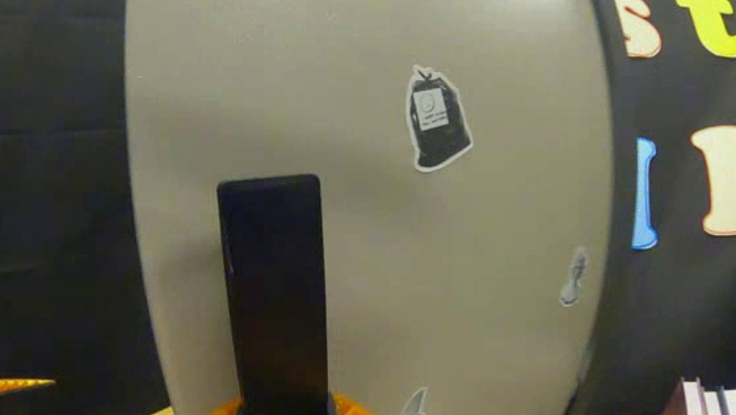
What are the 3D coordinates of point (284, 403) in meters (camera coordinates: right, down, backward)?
(-0.024, 0.071, -0.117)

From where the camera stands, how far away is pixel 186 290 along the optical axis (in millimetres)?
117

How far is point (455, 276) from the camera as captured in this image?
179mm

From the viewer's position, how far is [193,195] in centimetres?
11.5

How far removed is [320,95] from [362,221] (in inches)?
2.05

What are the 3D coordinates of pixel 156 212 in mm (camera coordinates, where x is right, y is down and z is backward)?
(-61, 1, -111)

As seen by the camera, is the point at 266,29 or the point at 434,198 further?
the point at 434,198

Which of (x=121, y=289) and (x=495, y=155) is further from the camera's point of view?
(x=121, y=289)

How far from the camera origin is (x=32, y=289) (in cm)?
51.8

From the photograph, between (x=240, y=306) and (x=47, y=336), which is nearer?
(x=240, y=306)

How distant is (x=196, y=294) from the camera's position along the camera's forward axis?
0.388ft

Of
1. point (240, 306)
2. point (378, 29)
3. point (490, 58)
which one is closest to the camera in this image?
point (240, 306)

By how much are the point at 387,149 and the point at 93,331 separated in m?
0.724

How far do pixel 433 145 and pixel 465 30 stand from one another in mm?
64

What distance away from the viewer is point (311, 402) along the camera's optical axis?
120 millimetres

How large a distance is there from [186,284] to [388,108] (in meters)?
0.099

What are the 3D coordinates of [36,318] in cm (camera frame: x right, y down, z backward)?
(-55.3, 22.0, -52.1)

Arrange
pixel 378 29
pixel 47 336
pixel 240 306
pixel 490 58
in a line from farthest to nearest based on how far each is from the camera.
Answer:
1. pixel 47 336
2. pixel 490 58
3. pixel 378 29
4. pixel 240 306

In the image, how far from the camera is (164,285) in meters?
0.113

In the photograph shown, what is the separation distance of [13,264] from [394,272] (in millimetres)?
673

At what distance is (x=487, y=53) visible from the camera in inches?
7.03

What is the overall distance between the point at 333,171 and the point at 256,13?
2.59 inches

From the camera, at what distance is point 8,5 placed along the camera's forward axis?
43.2 cm
